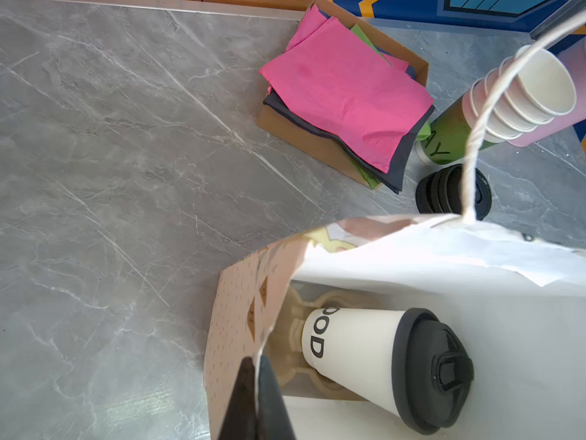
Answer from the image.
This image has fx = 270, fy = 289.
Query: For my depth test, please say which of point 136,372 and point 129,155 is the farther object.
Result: That's point 129,155.
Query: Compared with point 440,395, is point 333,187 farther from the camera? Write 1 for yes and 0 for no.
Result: 1
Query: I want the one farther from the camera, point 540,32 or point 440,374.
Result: Point 540,32 is farther.
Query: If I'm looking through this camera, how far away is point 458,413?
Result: About 23.5cm from the camera.
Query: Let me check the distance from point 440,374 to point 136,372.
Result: Looks like 28.9cm.
